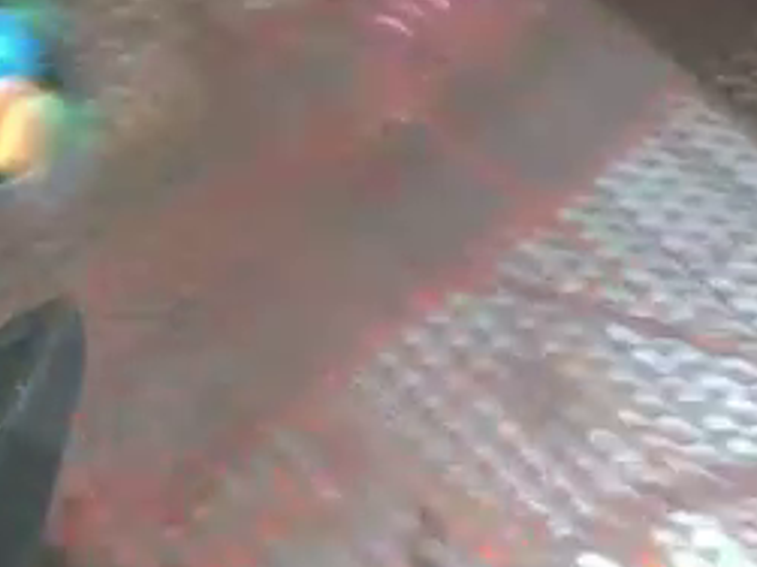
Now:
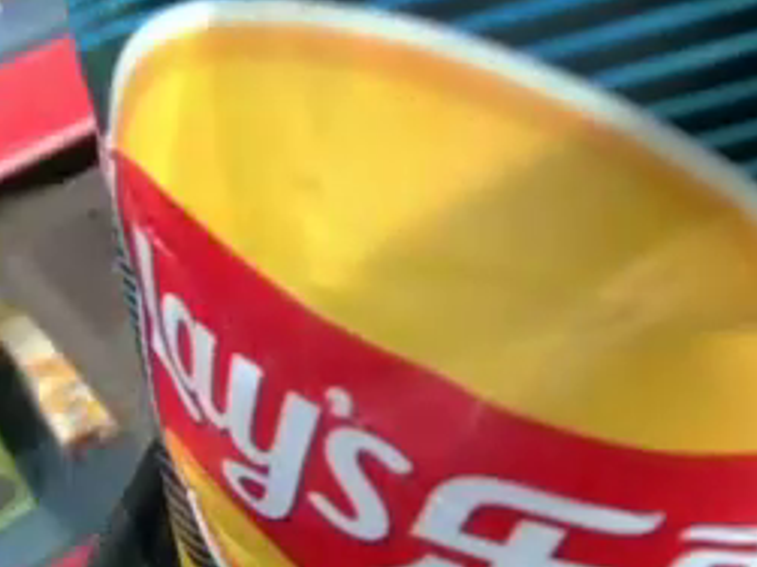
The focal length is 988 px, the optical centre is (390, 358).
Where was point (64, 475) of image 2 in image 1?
out of view
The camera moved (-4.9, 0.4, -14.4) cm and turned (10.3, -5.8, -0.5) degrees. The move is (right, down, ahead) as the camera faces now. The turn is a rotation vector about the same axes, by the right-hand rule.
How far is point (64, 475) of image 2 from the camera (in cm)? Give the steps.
Match in image 1: out of view, so can't triangulate
Depth: about 77.6 cm
